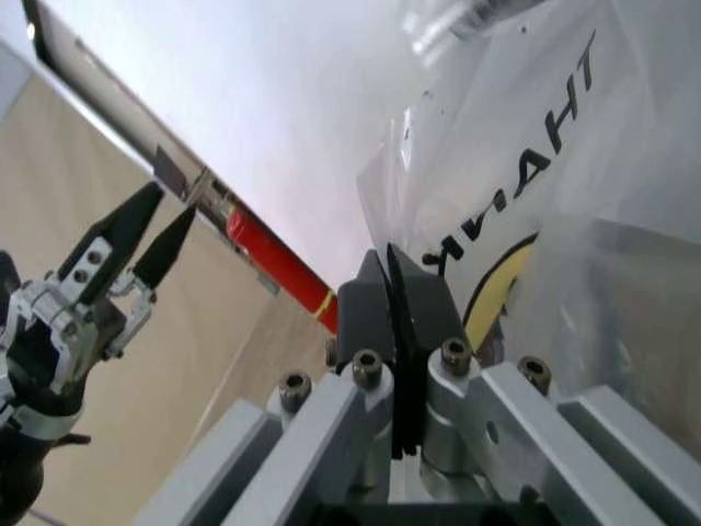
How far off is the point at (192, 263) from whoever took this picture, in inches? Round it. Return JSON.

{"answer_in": 80}

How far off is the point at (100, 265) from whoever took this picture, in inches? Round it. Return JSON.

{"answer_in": 8}

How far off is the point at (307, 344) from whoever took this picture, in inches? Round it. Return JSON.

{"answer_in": 52}

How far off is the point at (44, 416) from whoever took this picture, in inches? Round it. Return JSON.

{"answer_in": 9}

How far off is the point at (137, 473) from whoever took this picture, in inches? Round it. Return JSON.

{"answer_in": 75}

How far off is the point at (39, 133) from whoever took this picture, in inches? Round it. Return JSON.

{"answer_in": 67}

